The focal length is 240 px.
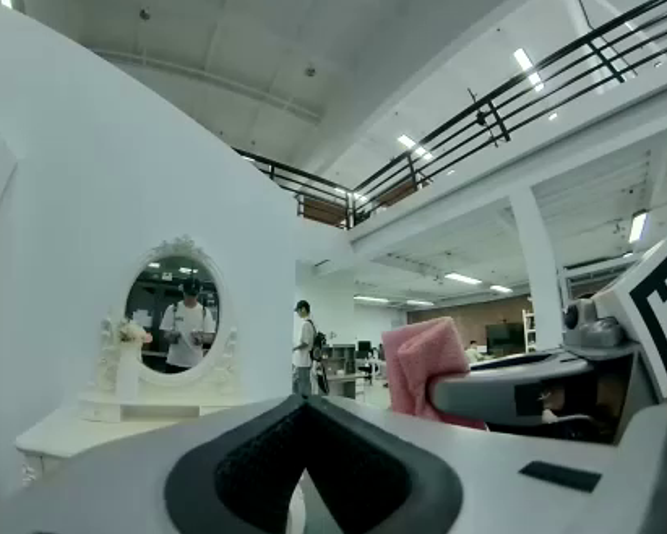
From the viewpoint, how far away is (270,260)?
132.5 centimetres

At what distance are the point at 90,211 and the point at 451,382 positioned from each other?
1.419 metres

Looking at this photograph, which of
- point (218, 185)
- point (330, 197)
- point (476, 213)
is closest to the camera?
point (218, 185)

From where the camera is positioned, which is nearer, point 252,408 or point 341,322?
point 252,408

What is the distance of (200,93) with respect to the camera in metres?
3.800

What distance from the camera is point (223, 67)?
341.3 cm

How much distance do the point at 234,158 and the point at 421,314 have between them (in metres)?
5.458

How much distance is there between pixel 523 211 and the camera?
72.37 inches

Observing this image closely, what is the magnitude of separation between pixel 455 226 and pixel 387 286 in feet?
9.281

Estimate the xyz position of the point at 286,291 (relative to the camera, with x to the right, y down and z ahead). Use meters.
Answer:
(-0.262, 0.136, 1.342)

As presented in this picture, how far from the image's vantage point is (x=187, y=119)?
1210 mm

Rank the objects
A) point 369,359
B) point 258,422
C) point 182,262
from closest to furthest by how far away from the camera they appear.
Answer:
point 258,422 → point 182,262 → point 369,359

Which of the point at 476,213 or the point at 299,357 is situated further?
the point at 299,357

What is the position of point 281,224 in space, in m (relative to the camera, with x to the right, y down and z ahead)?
(-0.310, -0.257, 1.438)

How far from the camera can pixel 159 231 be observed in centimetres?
99.5

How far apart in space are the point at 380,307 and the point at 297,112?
448.0cm

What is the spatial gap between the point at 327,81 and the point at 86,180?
434.6 centimetres

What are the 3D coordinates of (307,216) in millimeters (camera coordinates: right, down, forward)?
(-378, -752, 3579)

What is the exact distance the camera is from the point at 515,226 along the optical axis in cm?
266.1

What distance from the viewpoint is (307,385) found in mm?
3048

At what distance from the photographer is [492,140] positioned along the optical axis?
2.244 metres

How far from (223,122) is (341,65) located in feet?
8.918

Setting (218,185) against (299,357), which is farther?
(299,357)
